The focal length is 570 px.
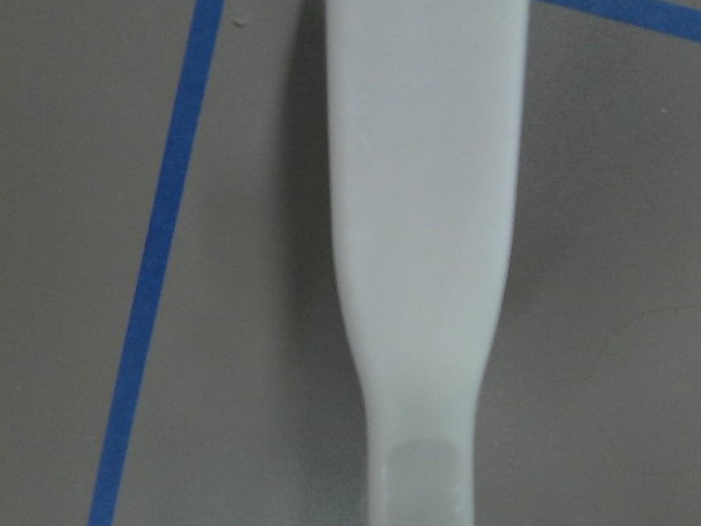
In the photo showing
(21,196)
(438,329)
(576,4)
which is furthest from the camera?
(21,196)

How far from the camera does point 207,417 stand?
231 mm

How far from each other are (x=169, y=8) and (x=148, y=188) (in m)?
0.065

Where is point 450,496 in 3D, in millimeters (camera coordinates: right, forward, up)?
(25, 140, -58)

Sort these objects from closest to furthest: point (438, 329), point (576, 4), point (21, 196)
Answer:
point (438, 329) → point (576, 4) → point (21, 196)

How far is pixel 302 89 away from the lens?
0.208 metres

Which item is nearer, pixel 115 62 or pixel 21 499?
pixel 115 62

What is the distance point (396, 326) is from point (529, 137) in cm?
10.1

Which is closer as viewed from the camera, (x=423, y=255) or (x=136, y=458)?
(x=423, y=255)

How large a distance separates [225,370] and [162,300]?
3.7 centimetres

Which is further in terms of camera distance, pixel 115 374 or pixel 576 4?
pixel 115 374

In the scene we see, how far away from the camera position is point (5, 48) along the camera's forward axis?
0.214 metres

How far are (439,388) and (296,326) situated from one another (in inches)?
3.56

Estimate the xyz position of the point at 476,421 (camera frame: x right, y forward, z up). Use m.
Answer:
(0.050, 0.223, -0.062)

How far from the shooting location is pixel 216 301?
22.3 centimetres

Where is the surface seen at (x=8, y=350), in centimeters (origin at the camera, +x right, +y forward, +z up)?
(-13.7, 23.2, -3.5)

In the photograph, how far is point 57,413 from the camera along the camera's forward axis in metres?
0.235

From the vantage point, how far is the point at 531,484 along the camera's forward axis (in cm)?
22.6

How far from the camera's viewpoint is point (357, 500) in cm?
23.2

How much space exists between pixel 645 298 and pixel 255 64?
6.61 inches

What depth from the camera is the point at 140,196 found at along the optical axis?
0.716ft

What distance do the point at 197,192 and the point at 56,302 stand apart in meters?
0.072

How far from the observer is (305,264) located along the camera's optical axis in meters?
0.218
